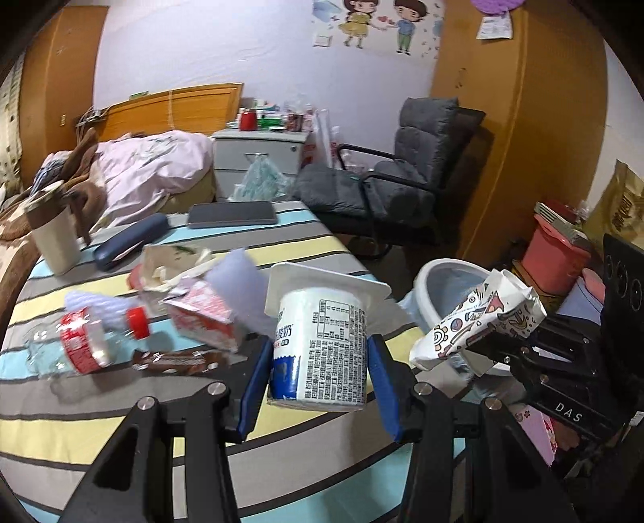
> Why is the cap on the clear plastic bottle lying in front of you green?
The cap on that bottle is actually red, not green.
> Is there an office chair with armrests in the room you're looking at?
Yes, there is.
> what is distance of the point near (282, 443) to the camera
Give it in m. Format: JSON
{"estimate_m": 0.158}
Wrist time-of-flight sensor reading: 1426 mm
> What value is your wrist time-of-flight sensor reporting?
My wrist time-of-flight sensor is reporting 1426 mm.
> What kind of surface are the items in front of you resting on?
They are on a table covered with a striped cloth in grey, yellow, blue and white.
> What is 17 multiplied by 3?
It's 51.
